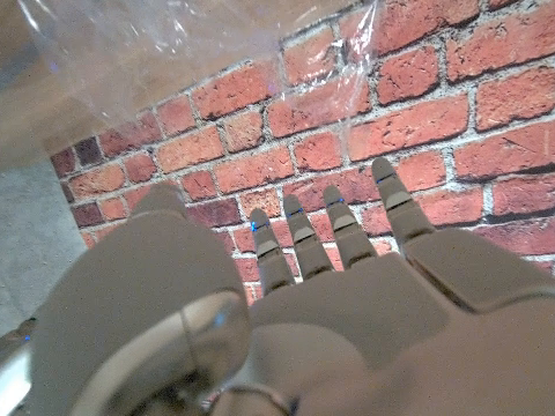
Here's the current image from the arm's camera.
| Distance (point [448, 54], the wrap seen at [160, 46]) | 38.3 centimetres |
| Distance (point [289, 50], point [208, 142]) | 22.5 centimetres |
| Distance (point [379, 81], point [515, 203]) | 27.2 centimetres |
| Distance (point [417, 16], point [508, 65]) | 13.5 centimetres |
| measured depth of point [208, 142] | 53.5 centimetres |
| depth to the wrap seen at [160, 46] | 32.9 centimetres |
